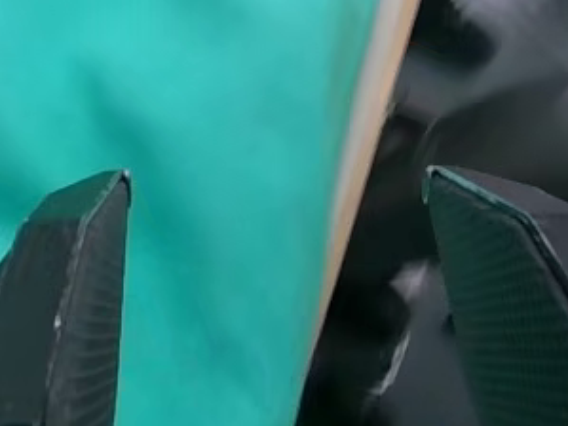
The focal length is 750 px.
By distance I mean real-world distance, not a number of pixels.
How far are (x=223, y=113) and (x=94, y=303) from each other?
9.4cm

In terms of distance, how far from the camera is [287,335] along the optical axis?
170mm

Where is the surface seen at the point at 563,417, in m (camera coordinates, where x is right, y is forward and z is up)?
(0.025, 0.073, -0.018)

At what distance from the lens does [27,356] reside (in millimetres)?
63

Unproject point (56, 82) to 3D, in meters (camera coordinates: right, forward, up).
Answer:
(-0.051, 0.161, 0.029)

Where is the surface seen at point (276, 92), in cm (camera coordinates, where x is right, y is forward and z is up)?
(-0.2, 17.3, 2.8)

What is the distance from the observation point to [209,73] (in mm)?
170

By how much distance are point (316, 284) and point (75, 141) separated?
2.39 inches

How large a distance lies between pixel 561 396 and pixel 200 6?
5.35 inches

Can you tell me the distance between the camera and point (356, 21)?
0.207 meters

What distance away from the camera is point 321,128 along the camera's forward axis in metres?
0.177

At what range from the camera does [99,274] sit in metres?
0.078

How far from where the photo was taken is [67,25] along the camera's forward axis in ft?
0.562

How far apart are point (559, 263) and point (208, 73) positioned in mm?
110

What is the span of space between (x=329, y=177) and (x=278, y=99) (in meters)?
0.021

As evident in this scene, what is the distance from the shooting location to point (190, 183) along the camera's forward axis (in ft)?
0.513

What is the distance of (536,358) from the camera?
0.251 ft

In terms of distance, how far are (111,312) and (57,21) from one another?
4.37 inches
